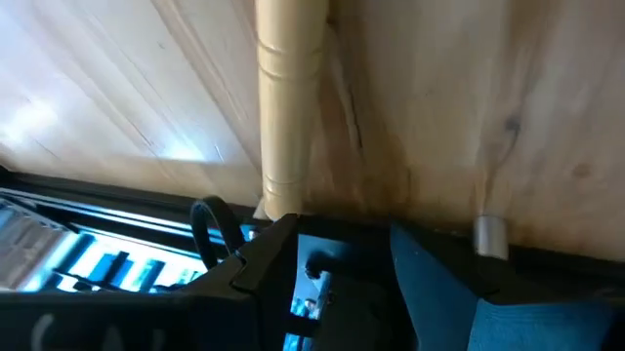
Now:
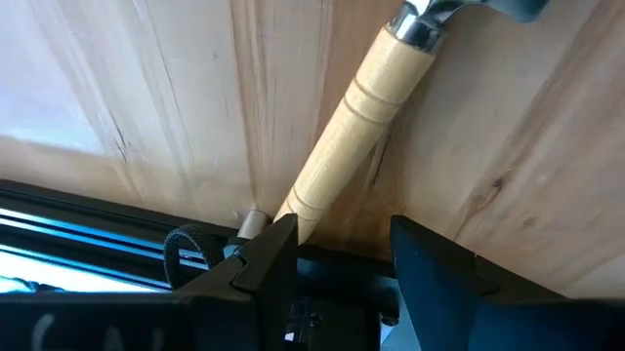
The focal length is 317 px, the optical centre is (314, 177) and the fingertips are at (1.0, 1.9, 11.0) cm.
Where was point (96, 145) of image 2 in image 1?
[134, 148]
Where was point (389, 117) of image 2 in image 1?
[310, 69]
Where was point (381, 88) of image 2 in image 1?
[274, 40]
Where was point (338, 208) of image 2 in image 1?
[340, 178]
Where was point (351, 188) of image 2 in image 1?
[340, 156]
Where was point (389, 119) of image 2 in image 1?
[314, 70]
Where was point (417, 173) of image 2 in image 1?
[401, 128]
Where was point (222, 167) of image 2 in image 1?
[224, 153]
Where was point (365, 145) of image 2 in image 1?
[298, 109]
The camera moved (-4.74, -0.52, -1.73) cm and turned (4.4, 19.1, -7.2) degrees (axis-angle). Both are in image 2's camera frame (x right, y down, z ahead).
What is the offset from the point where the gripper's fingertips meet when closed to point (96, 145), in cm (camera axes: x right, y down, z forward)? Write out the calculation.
In image 1: (134, 148)
Lens distortion: small
Without the rotation = (134, 148) rotated by (-4.4, -19.1, 7.2) degrees = (-38, 130)
Shift in x = -38 - 96 = -134 px
Pixels from centre = -38 - 314 = -352 px
Depth = (focal length × move right - pixels from centre × move ahead) / shift = (317 × (-4.74) - (-352) × (-1.73)) / (-134) = (-1502.58 - 608.96) / (-134) = -2111.54 / (-134) = 15.8 cm
Right of the camera = (x - centre x) × depth / focal length = (96 - 314) × 15.8 / 317 = -10.9 cm
Down from the camera = (y - centre y) × depth / focal length = (145 - 177) × 15.8 / 317 = -1.6 cm
Offset = (right, down, depth) - fingertips = (-10.9, -1.6, 15.8) - (1.0, 1.9, 11.0) = (-11.9, -3.5, 4.8) cm
Between the fingers? no
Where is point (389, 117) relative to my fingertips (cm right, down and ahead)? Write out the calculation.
In image 1: (310, 69)
Lens distortion: small
Without the rotation = (310, 69) rotated by (-4.4, -19.1, 7.2) degrees = (214, 84)
Shift in x = 214 - 389 = -175 px
Pixels from centre = 214 - 314 = -100 px
Depth = (focal length × move right - pixels from centre × move ahead) / shift = (317 × (-4.74) - (-100) × (-1.73)) / (-175) = (-1502.58 - 173) / (-175) = -1675.58 / (-175) = 9.6 cm
Right of the camera = (x - centre x) × depth / focal length = (389 - 314) × 9.6 / 317 = 2.3 cm
Down from the camera = (y - centre y) × depth / focal length = (117 - 177) × 9.6 / 317 = -1.8 cm
Offset = (right, down, depth) - fingertips = (2.3, -1.8, 9.6) - (1.0, 1.9, 11.0) = (1.3, -3.7, -1.4) cm
Between the fingers? no
